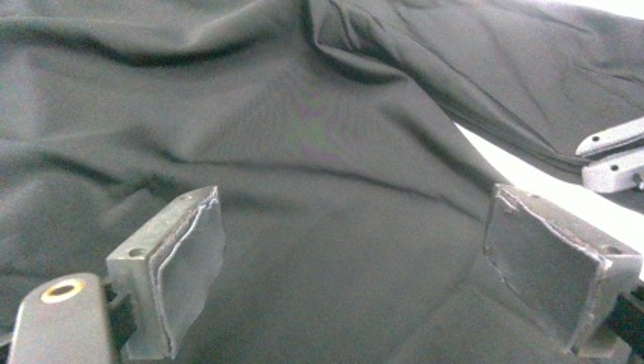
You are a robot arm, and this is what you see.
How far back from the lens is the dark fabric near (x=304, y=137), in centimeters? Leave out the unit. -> 16.4
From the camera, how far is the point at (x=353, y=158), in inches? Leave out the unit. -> 6.4
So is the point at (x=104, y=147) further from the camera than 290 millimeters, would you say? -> No
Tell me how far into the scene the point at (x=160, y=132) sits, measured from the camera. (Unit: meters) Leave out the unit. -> 0.151
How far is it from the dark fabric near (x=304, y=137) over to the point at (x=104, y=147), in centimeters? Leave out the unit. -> 8.9
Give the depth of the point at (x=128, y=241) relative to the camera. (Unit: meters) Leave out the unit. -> 0.068
